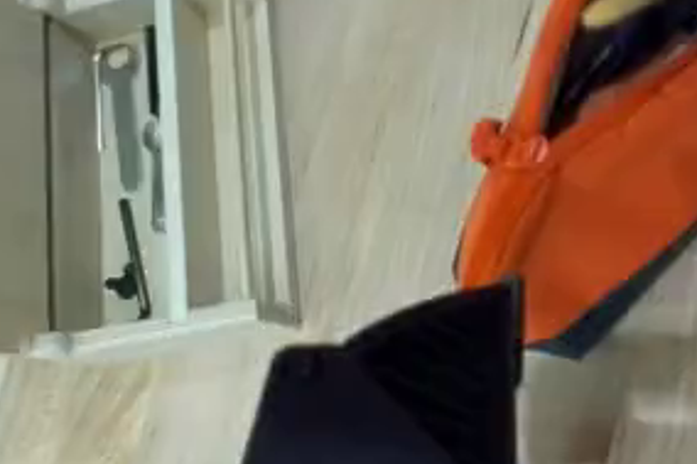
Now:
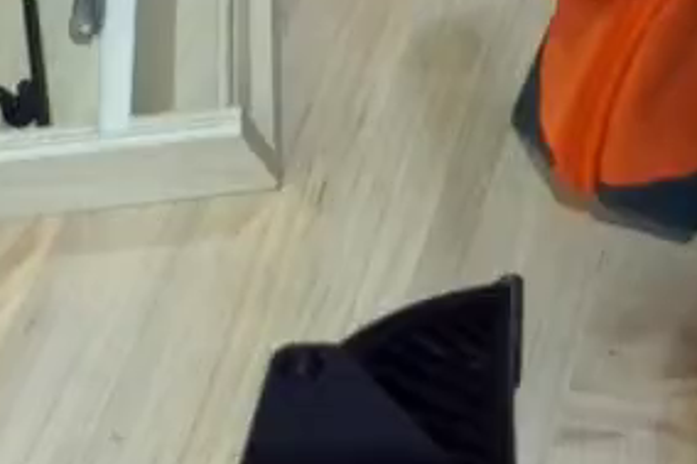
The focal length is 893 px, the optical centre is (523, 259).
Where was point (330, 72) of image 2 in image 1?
[328, 236]
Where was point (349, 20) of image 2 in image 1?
[339, 193]
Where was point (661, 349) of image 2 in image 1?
[563, 441]
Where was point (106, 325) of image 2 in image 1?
[199, 433]
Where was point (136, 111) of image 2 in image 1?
[191, 306]
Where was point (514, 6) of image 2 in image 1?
[455, 171]
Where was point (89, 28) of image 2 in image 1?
[164, 220]
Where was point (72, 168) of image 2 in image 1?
[159, 341]
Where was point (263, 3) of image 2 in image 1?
[276, 191]
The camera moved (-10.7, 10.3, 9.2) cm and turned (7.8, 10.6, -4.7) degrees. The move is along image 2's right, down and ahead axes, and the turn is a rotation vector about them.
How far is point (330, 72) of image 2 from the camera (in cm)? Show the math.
Same point in image 1: (328, 236)
Lens distortion: small
Without the rotation = (328, 236) rotated by (-7.8, -10.6, 4.7) degrees = (142, 336)
Parallax in y = 336 - 72 = 264 px
Pixels from centre = 336 - 259 = 77 px
Depth = (focal length * move down - pixels from centre * move ahead) / parallax = (893 * 10.3 - 77 * 9.2) / 264 = (9197.9 - 708.4) / 264 = 8489.5 / 264 = 32.2 cm
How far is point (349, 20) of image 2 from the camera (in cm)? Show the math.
Same point in image 1: (339, 193)
Lens distortion: small
Without the rotation = (339, 193) rotated by (-7.8, -10.6, 4.7) degrees = (160, 292)
Parallax in y = 292 - 20 = 272 px
Pixels from centre = 292 - 259 = 33 px
Depth = (focal length * move down - pixels from centre * move ahead) / parallax = (893 * 10.3 - 33 * 9.2) / 272 = (9197.9 - 303.6) / 272 = 8894.3 / 272 = 32.7 cm
